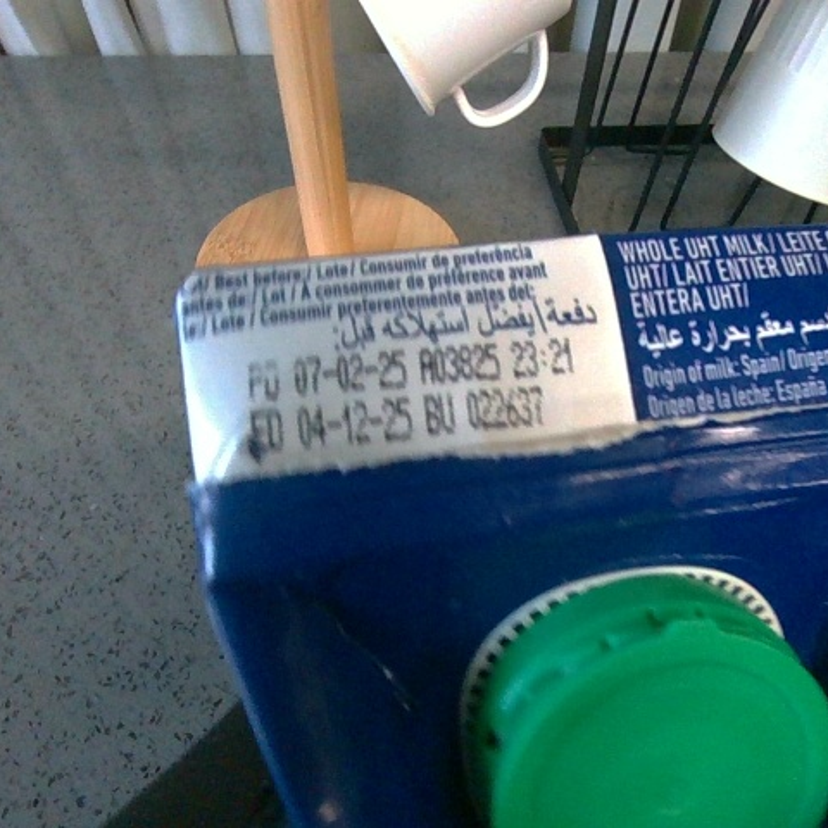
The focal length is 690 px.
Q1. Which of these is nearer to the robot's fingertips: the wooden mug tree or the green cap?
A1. The green cap.

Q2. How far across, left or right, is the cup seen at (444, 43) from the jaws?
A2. Left 1 in.

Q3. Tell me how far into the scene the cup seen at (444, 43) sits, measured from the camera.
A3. About 9 in.

